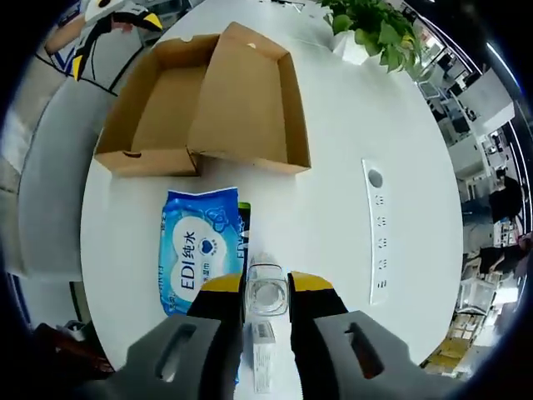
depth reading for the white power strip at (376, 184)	302 mm
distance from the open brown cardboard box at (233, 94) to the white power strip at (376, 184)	306 mm
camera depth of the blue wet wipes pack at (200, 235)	203 mm
